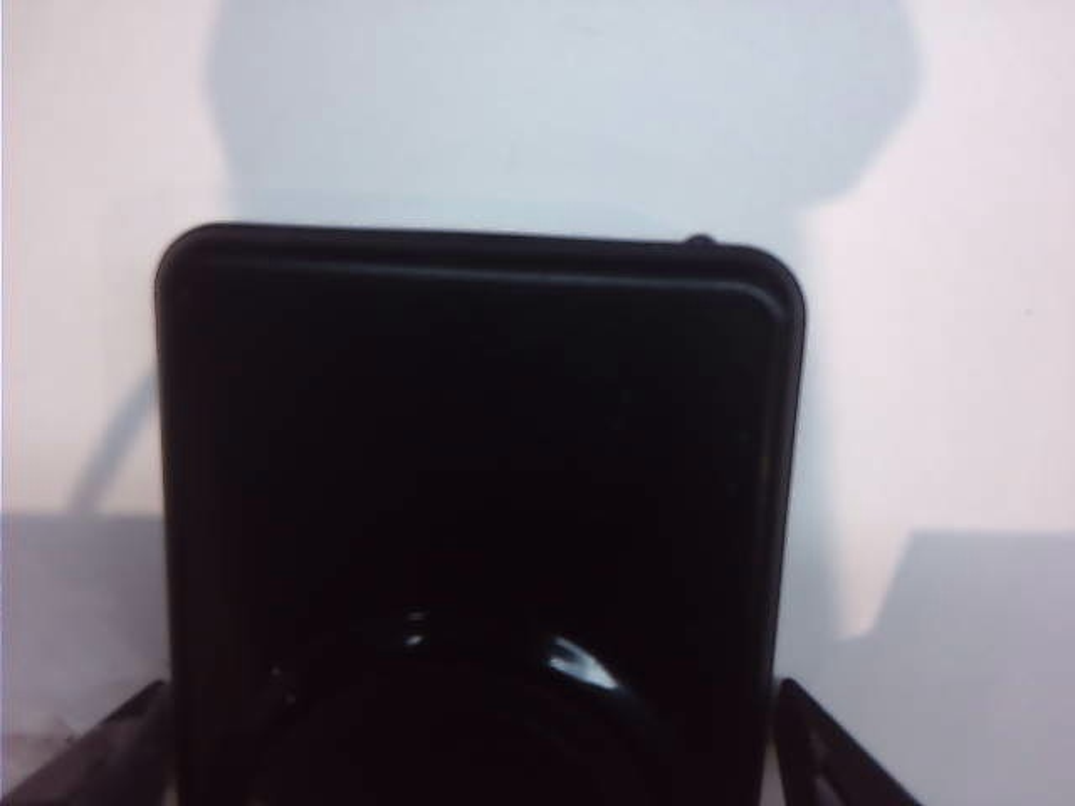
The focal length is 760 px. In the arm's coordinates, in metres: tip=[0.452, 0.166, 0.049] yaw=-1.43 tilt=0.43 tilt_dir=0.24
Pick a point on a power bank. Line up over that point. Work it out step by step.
Power bank: pixel (481, 504)
Going straight down, the gripper lands at: (475, 697)
Gap right in the picture ≈ 0.002 m
Gap up in the picture ≈ 0.028 m
Picture right, in the arm's axes = (cos(yaw), sin(yaw)) = (cos(-1.43), sin(-1.43)) = (0.140, -0.990)
Picture up, in the arm's axes = (-sin(yaw), cos(yaw)) = (0.990, 0.140)
Move = gap right * picture right + gap up * picture up = 0.002 * (0.140, -0.990) + 0.028 * (0.990, 0.140) = (0.028, 0.002) m
New position = tip + move = (0.452, 0.166) + (0.028, 0.002) = (0.480, 0.168) m
Length of the move = sqrt(0.028^2 + 0.002^2) = 0.028 m
Lined up before the move (within 0.02 m)? 0.028 >= 0.02, so no
